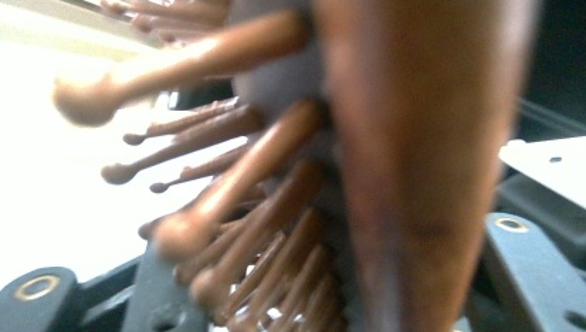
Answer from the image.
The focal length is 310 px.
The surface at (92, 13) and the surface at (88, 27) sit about 0.2 feet from each other.
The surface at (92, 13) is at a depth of 4.4 feet.
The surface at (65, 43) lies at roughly 4.3 feet from the camera.
